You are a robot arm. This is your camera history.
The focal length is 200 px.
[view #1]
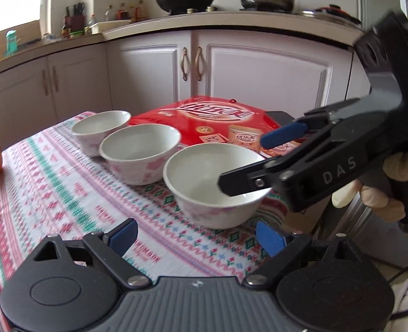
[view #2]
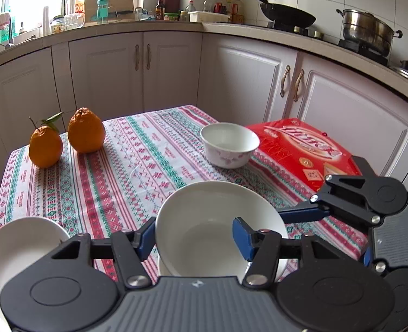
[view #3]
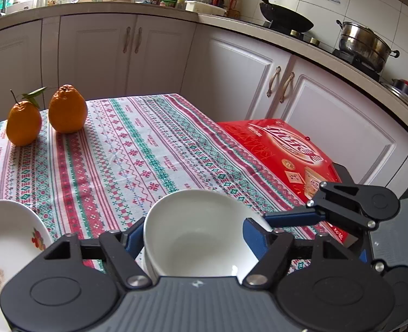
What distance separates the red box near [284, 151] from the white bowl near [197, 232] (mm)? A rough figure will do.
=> Approx. 415 mm
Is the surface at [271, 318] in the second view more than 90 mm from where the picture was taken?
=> No
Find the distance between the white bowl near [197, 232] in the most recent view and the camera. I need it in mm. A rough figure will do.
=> Approx. 175 mm
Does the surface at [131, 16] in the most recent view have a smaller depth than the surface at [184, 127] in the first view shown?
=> No
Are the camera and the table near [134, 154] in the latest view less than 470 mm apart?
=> Yes
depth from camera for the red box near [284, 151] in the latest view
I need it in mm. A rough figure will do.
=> Approx. 512 mm
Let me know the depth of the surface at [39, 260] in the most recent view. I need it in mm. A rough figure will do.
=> Approx. 52 mm
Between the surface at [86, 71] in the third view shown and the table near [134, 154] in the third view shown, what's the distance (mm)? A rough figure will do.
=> Approx. 777 mm
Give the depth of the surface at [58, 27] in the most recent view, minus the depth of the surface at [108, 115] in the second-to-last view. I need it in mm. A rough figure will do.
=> -443 mm
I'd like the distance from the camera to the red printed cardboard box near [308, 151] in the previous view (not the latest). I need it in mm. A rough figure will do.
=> Approx. 494 mm
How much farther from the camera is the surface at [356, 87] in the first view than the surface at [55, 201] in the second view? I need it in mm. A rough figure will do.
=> 200 mm
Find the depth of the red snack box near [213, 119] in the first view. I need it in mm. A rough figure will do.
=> Approx. 498 mm
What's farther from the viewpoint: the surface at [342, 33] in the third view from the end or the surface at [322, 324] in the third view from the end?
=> The surface at [342, 33] in the third view from the end
